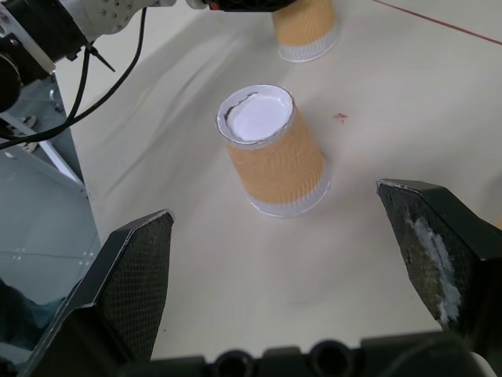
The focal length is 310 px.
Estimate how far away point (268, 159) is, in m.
0.20
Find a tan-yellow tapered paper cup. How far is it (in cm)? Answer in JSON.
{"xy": [279, 164], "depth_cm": 20.2}
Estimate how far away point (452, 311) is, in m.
0.07
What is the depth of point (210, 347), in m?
0.21
